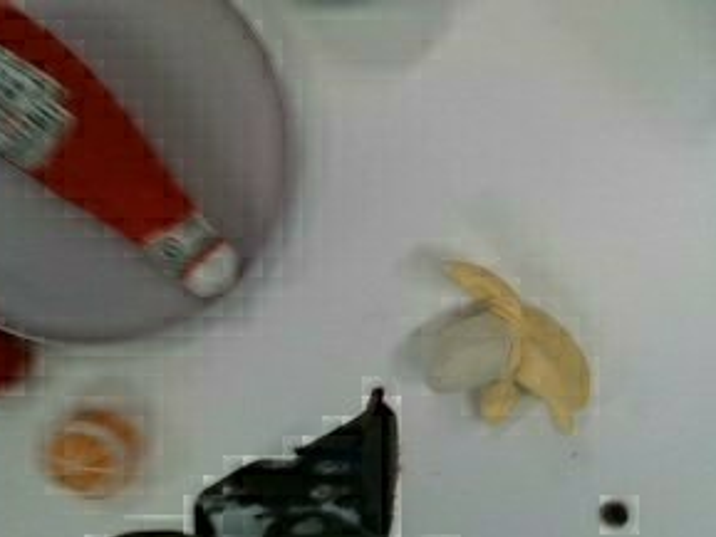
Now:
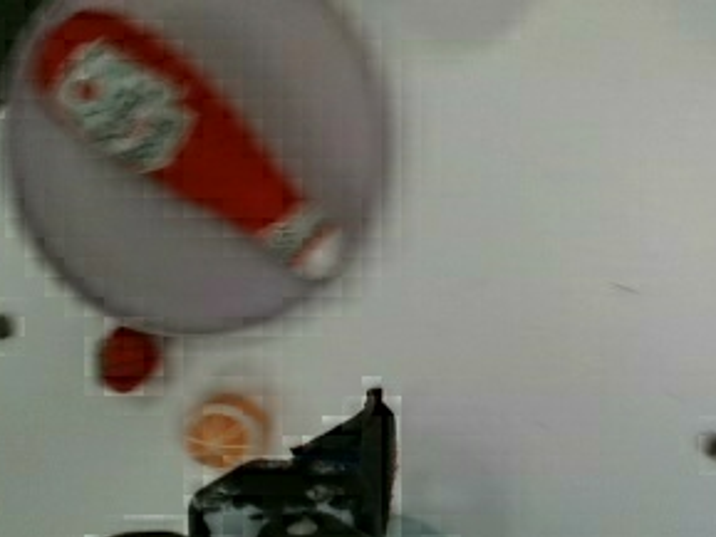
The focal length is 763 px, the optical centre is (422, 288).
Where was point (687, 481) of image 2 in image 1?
out of view
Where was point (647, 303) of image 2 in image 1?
out of view
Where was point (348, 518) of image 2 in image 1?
on the gripper
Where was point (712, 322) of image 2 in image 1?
out of view
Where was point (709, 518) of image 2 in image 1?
out of view
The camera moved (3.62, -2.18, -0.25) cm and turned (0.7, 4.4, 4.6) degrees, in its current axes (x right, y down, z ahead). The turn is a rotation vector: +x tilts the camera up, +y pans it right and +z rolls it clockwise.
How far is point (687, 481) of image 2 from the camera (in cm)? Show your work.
In image 1: out of view, so can't triangulate
Depth by eye ≈ 51.0 cm
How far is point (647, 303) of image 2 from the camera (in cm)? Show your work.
In image 1: out of view, so can't triangulate
Depth by eye ≈ 51.5 cm
